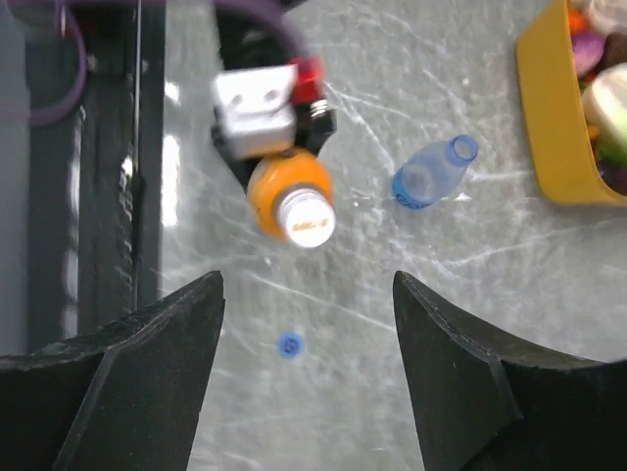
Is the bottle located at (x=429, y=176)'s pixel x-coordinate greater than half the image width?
Yes.
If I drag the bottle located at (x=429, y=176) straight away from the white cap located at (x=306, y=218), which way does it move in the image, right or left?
Right.
